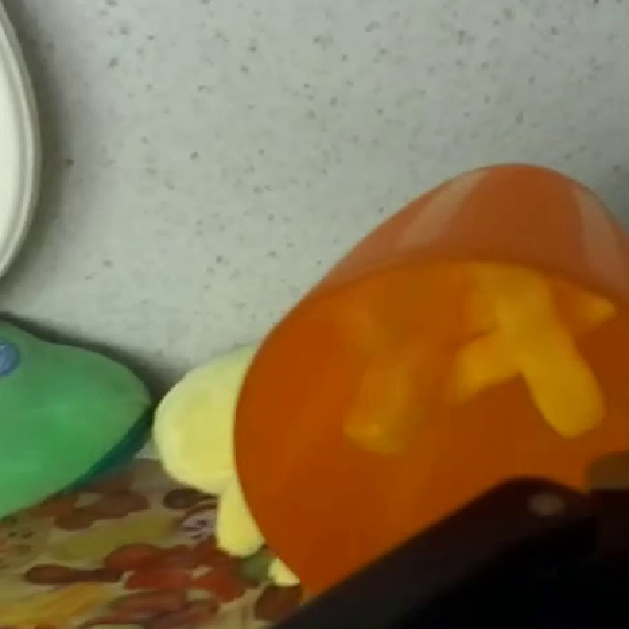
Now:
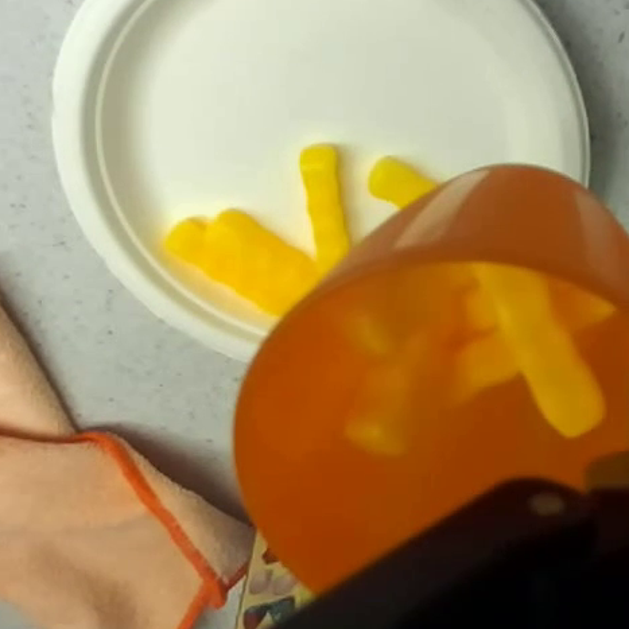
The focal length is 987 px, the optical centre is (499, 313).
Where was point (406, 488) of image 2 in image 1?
moved
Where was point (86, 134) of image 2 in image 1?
out of view
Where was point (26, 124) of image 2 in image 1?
out of view
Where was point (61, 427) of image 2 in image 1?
out of view
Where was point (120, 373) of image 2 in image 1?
out of view
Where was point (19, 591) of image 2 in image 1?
out of view
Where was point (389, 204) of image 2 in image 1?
out of view
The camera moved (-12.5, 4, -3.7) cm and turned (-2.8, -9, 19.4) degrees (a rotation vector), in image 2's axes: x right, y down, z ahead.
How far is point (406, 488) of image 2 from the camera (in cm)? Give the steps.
Same point in image 1: it moved, so can't triangulate
Depth ≈ 19.2 cm
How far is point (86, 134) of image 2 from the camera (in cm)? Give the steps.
Same point in image 1: out of view, so can't triangulate
Depth ≈ 32.3 cm
